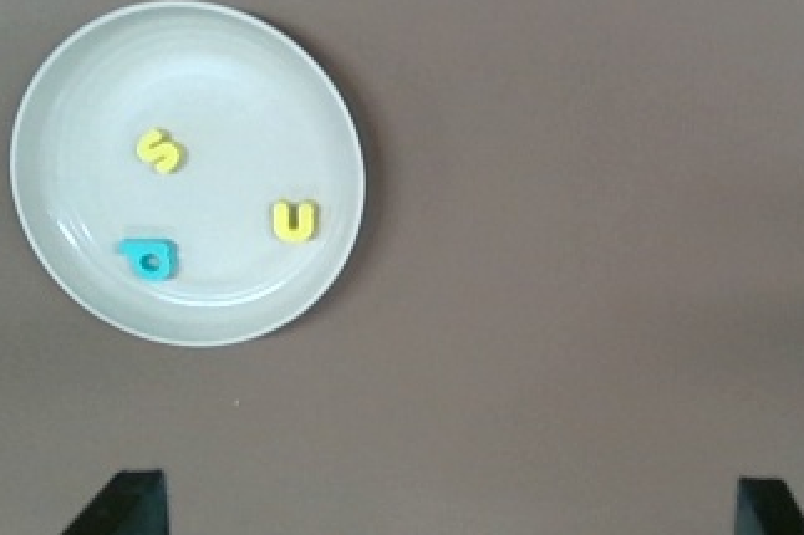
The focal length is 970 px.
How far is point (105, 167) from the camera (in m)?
0.556
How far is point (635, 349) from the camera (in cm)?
58.5
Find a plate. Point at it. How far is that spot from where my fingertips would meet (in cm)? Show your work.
Where the fingertips would meet: pixel (460, 498), depth ≈ 16.4 cm
Plate: pixel (182, 150), depth ≈ 55.4 cm
Ahead = object depth − fingertip depth = 55.4 − 16.4 = 39.0 cm
Right of the fingertips ≈ -18.6 cm
Down from the fingertips ≈ -5.8 cm
Straight-line distance = √(ahead² + right² + down²) = √(39.0² + (-18.6)² + (-5.8)²) = 43.6 cm
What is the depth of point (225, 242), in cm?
56.6
